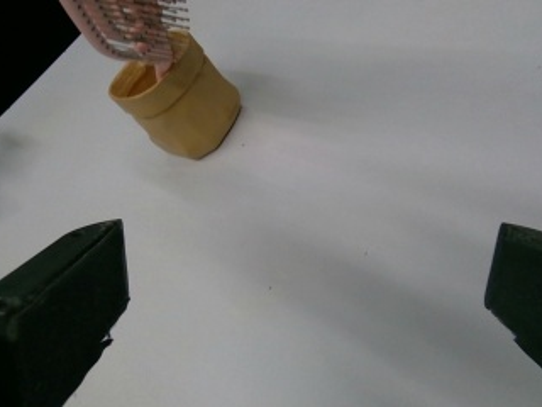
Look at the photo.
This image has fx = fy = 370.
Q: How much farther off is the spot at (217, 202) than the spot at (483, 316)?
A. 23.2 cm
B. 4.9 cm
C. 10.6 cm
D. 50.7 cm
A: C.
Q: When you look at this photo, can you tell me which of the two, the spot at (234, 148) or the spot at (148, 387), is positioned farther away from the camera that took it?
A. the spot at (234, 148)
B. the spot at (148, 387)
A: A.
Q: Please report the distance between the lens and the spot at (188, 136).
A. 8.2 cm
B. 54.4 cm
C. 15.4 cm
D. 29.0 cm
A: D.
